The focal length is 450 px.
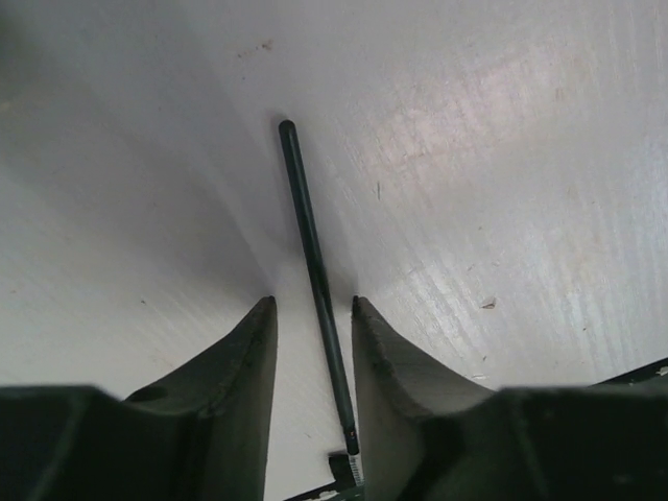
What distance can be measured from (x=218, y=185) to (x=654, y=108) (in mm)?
122

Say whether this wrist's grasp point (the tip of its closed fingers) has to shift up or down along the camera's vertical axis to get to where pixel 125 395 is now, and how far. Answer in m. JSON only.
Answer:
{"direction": "down", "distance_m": 0.037}

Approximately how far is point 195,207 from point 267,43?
4.9 centimetres

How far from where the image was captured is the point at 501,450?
3.4 centimetres

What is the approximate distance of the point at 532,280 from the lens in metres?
0.156

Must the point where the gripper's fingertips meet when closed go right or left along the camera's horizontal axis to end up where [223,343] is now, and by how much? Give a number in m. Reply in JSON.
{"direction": "left", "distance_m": 0.018}

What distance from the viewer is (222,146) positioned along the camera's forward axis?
0.118 meters

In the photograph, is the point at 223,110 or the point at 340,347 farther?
the point at 340,347

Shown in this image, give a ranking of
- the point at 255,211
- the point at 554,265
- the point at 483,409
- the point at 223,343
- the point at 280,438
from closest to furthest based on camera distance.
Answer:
the point at 483,409
the point at 223,343
the point at 255,211
the point at 554,265
the point at 280,438

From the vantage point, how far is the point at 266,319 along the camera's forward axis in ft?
0.400

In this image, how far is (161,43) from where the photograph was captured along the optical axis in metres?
0.103

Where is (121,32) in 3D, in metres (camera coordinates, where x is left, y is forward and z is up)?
(0.049, 0.101, 0.050)

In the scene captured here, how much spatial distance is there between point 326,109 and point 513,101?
0.163 ft

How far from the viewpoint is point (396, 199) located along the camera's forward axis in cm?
13.3

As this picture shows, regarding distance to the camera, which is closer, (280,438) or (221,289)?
(221,289)

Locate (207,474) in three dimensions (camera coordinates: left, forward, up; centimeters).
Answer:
(1.6, 5.7, -2.9)

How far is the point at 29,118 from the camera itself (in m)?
0.109

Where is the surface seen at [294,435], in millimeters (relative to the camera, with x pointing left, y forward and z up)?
(17, 193, -80)

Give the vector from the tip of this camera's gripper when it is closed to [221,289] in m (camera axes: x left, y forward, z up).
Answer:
(0.030, -0.004, 0.006)

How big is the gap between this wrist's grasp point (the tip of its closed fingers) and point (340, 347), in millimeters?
25

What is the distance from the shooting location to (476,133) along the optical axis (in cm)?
12.4

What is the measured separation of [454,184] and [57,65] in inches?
4.22

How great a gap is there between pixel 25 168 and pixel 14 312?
54 millimetres

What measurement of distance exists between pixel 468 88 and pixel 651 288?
4.23 inches

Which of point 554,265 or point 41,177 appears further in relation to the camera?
point 554,265

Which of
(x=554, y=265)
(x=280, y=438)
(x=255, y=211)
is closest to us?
(x=255, y=211)

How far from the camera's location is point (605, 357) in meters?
0.183
